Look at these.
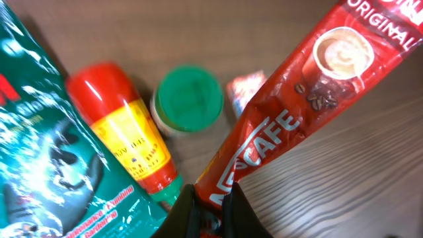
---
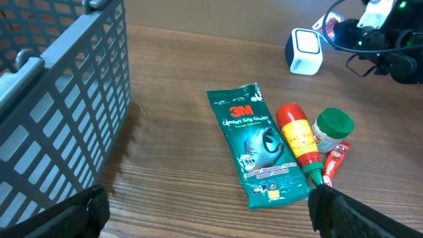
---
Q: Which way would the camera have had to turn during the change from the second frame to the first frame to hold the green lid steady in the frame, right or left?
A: left
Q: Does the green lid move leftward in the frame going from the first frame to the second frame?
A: no
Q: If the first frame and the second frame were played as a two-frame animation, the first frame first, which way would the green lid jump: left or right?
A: right
